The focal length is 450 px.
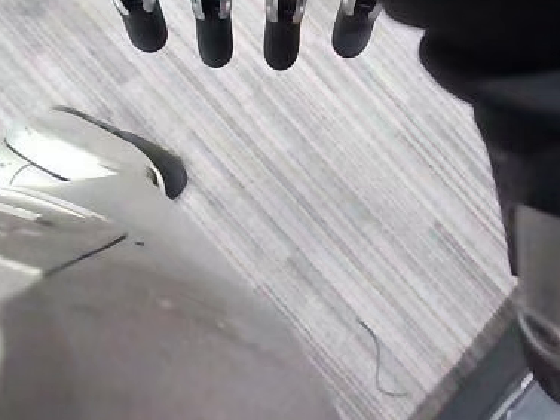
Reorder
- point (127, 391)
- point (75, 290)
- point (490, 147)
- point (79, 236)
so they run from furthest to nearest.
1. point (79, 236)
2. point (75, 290)
3. point (127, 391)
4. point (490, 147)

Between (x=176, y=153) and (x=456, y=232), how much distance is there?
16.21 inches

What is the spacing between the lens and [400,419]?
0.622 metres

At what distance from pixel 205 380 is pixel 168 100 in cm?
51.7

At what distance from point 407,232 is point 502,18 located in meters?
0.614

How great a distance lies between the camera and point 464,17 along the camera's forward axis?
0.059 meters

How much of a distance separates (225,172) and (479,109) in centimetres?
53.9

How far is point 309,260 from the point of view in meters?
0.615

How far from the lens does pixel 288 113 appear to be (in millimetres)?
623

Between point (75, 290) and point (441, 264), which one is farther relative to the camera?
point (441, 264)

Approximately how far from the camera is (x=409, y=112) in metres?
0.664

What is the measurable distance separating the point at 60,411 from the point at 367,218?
57.2 centimetres

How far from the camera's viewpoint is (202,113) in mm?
595

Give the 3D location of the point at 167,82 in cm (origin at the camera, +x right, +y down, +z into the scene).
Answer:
(-15.0, -17.0, 58.4)

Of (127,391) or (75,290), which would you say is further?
(75,290)

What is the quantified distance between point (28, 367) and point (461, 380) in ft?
2.137

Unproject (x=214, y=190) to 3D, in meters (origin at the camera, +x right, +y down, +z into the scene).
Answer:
(-0.086, -0.026, 0.593)

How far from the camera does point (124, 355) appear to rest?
111 mm

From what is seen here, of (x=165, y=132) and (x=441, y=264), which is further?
(x=441, y=264)

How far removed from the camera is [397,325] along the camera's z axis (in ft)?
2.076

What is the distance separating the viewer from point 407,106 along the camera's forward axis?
2.177ft

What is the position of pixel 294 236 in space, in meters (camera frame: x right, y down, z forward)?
(0.020, 0.034, 0.613)

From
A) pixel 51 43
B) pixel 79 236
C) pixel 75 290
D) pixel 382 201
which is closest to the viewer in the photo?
pixel 75 290
